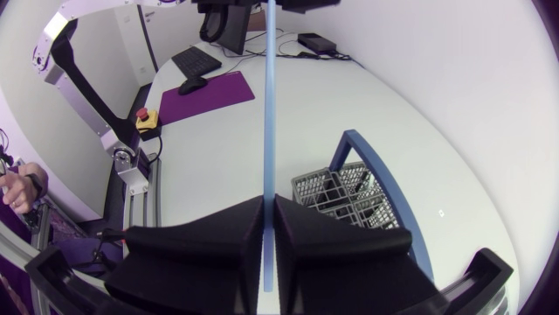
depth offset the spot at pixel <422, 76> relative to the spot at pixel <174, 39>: -1545 millimetres.
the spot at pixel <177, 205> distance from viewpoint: 396 millimetres.
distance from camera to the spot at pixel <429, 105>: 547 millimetres.
